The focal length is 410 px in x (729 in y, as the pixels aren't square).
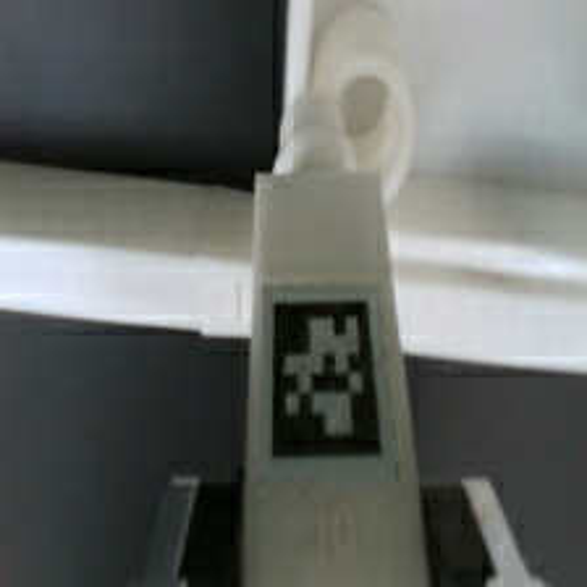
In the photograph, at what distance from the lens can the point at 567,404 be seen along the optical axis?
216 millimetres

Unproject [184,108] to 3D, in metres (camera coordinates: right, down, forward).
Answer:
(-0.044, -0.040, 0.163)

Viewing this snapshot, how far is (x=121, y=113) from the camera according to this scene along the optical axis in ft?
0.54

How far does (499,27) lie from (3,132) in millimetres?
192

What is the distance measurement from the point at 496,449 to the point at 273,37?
17.3 cm

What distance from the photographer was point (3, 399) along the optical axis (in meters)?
0.23

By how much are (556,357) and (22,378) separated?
0.25 meters

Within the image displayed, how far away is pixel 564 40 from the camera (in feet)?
0.48

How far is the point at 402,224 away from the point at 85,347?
0.526 feet

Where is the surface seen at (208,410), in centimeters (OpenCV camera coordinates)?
(-4.8, 3.7, 22.5)

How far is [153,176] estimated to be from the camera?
0.571ft

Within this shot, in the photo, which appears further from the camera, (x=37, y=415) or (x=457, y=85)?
(x=37, y=415)

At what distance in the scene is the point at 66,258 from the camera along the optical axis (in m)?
0.15

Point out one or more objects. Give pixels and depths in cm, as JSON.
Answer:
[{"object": "round socket", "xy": [362, 111], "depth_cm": 15.2}]

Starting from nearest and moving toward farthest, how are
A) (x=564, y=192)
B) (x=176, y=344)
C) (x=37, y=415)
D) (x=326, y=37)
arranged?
(x=326, y=37)
(x=564, y=192)
(x=176, y=344)
(x=37, y=415)

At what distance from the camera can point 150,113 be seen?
16.4 centimetres

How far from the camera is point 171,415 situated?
22.7 cm
